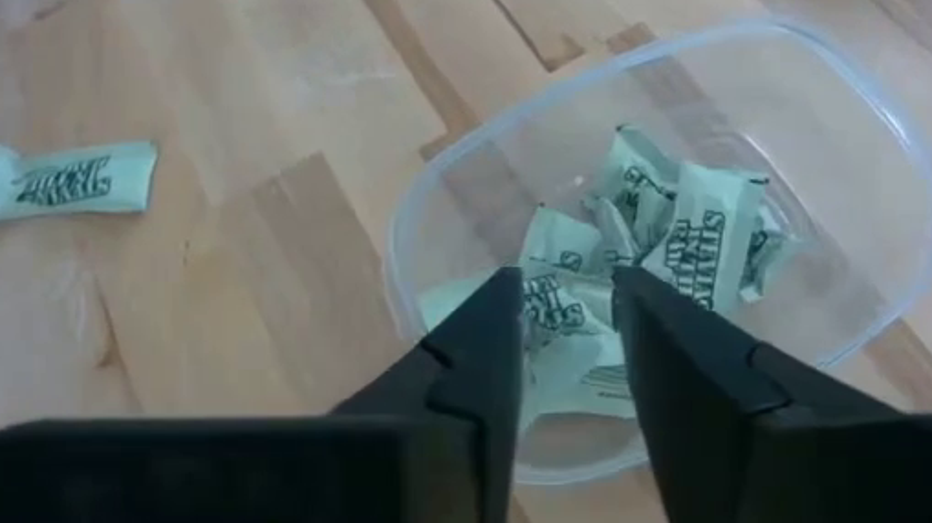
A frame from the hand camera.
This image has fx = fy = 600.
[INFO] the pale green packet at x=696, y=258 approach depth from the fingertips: 5.9 cm
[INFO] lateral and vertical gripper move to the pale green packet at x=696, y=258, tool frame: right: 3.8 cm, down: 2.1 cm
